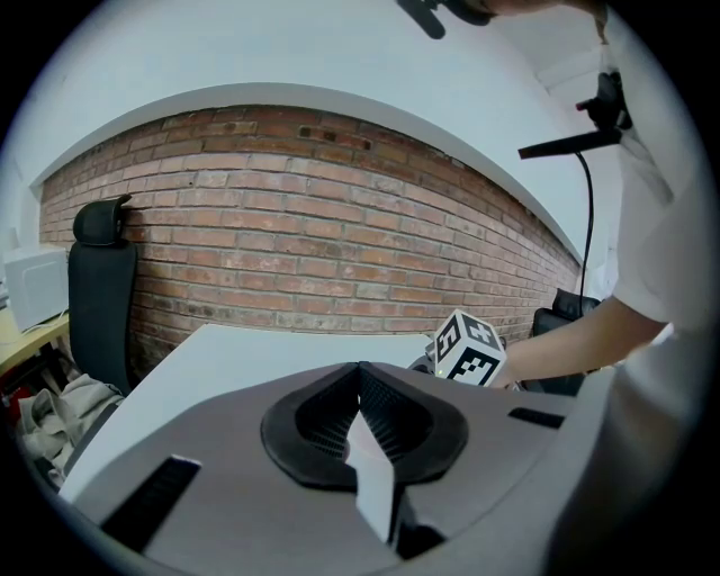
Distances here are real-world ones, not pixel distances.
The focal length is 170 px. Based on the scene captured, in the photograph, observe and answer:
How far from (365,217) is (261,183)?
0.32 meters

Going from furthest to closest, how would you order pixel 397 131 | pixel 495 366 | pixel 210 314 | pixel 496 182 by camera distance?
1. pixel 496 182
2. pixel 210 314
3. pixel 397 131
4. pixel 495 366

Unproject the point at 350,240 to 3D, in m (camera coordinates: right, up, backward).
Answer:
(-0.024, 0.137, -0.508)

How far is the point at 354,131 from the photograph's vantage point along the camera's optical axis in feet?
1.40

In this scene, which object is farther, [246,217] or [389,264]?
[389,264]

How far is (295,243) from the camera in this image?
1.549ft

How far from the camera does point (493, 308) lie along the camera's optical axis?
29.89 inches

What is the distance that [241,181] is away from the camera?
39.0cm

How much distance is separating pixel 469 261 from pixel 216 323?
98.6 centimetres

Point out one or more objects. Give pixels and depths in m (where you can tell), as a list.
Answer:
- black chair (100, 293)
- red brick wall (336, 236): 0.495 m

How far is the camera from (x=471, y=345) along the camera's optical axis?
156 mm

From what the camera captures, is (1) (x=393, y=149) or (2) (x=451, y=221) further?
(2) (x=451, y=221)

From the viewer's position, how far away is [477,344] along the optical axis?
0.509 ft

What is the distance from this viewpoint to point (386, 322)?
604mm

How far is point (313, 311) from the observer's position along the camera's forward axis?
20.88 inches

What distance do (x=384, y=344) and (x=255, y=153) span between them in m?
0.72

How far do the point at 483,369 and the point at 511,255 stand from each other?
36.01 inches

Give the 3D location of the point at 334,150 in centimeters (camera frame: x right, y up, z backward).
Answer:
(-7.1, 40.8, -43.0)
